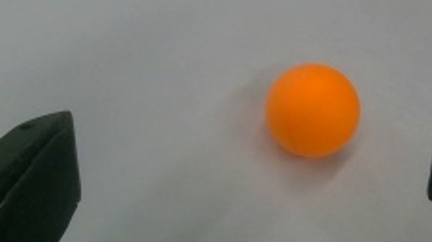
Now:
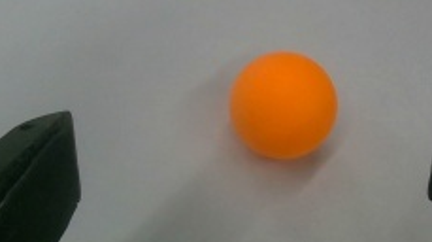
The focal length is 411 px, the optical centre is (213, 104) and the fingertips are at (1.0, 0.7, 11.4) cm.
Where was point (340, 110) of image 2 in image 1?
[362, 115]
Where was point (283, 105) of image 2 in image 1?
[314, 109]
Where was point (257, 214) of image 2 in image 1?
[282, 209]
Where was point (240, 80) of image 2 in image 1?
[274, 88]
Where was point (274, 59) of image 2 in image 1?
[306, 70]
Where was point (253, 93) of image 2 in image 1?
[286, 99]
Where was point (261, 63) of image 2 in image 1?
[294, 73]
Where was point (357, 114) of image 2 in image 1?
[377, 119]
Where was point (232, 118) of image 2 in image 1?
[267, 120]
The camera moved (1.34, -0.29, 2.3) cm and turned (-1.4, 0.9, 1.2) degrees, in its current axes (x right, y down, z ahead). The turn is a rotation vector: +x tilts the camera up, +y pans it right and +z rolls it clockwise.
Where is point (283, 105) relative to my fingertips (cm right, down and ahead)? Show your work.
Match in image 1: (314, 109)
Lens distortion: small
Without the rotation = (314, 109) rotated by (1.4, -0.9, -1.2) degrees = (307, 97)
Shift in x = 307 - 283 = 24 px
Pixels from centre = 307 - 213 = 94 px
Depth = (focal length · move right - pixels from centre · move ahead) / shift = (411 · 1.34 - 94 · 2.3) / 24 = (550.74 - 216.2) / 24 = 334.54 / 24 = 13.9 cm
Right of the camera = (x - centre x) · depth / focal length = (283 - 213) · 13.9 / 411 = 2.4 cm
Down from the camera = (y - centre y) · depth / focal length = (105 - 104) · 13.9 / 411 = 0.0 cm
Offset = (right, down, depth) - fingertips = (2.4, 0.0, 13.9) - (1.0, 0.7, 11.4) = (1.4, -0.7, 2.5) cm
Is that point where the fingertips would close? no
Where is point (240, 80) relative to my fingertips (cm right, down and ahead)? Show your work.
Match in image 1: (274, 88)
Lens distortion: small
Without the rotation = (274, 88) rotated by (1.4, -0.9, -1.2) degrees = (267, 77)
Shift in x = 267 - 240 = 27 px
Pixels from centre = 267 - 213 = 54 px
Depth = (focal length · move right - pixels from centre · move ahead) / shift = (411 · 1.34 - 54 · 2.3) / 27 = (550.74 - 124.2) / 27 = 426.54 / 27 = 15.8 cm
Right of the camera = (x - centre x) · depth / focal length = (240 - 213) · 15.8 / 411 = 1.0 cm
Down from the camera = (y - centre y) · depth / focal length = (80 - 104) · 15.8 / 411 = -0.9 cm
Offset = (right, down, depth) - fingertips = (1.0, -0.9, 15.8) - (1.0, 0.7, 11.4) = (0.0, -1.6, 4.4) cm
Is that point where the fingertips would close? no
